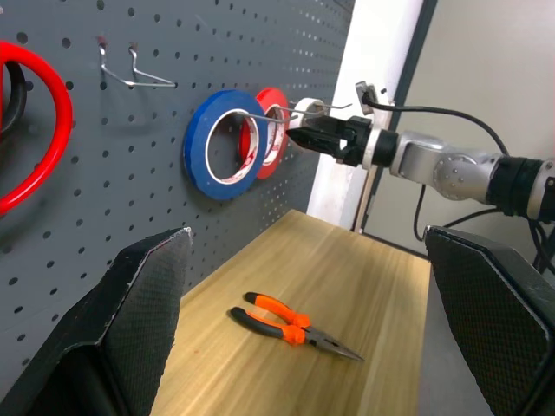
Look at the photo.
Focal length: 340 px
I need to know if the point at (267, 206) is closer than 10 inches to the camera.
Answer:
No.
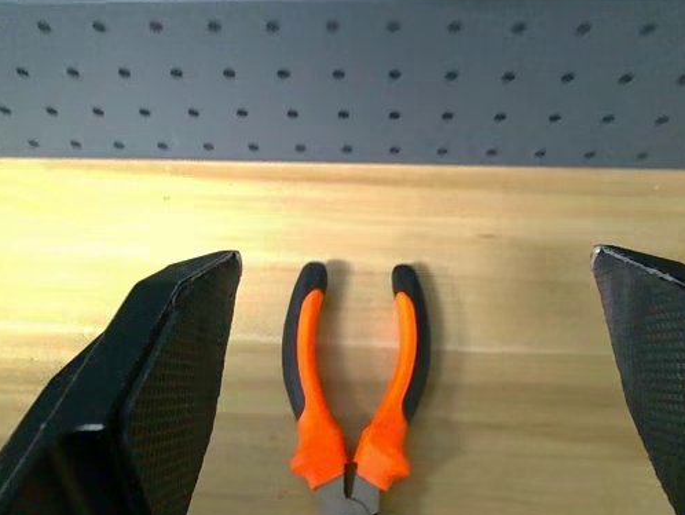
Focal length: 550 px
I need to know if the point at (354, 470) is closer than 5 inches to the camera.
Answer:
No.
